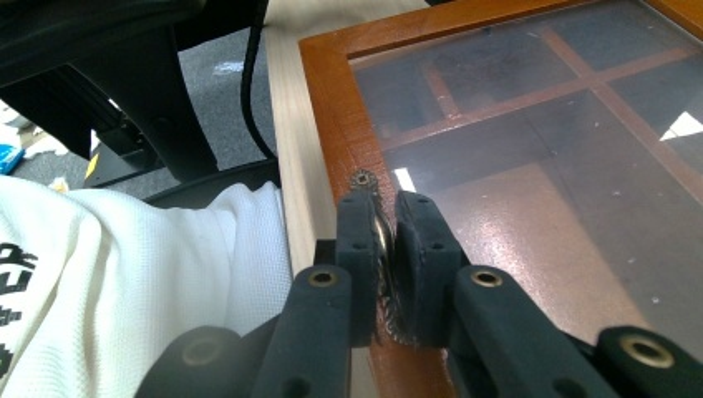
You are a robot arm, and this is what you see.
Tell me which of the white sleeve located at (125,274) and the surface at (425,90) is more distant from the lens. The white sleeve located at (125,274) is further away.
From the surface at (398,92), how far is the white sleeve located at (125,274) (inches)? About 8.7 inches.
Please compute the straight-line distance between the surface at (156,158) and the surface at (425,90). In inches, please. Around 55.5 inches.
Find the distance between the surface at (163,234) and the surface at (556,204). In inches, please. Best guess: 10.9 inches.
